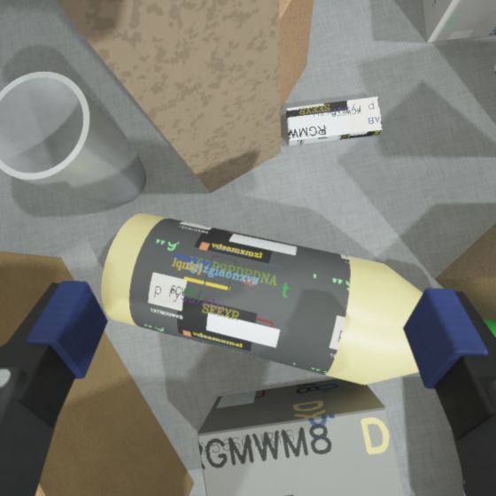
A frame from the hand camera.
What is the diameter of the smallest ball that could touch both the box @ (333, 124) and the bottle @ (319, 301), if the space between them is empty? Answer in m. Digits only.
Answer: 0.073
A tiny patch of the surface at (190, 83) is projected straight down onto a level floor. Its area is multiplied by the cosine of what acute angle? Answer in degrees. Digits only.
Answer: 90
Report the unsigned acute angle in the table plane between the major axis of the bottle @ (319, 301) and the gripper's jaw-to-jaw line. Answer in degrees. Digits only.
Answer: 12
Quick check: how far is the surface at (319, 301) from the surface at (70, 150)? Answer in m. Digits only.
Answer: 0.179
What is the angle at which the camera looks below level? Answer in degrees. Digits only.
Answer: 81
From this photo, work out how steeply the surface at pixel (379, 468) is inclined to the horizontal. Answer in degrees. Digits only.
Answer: 0
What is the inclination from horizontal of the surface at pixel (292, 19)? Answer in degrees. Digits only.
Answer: 90
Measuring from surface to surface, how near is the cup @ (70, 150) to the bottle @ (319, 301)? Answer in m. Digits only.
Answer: 0.023
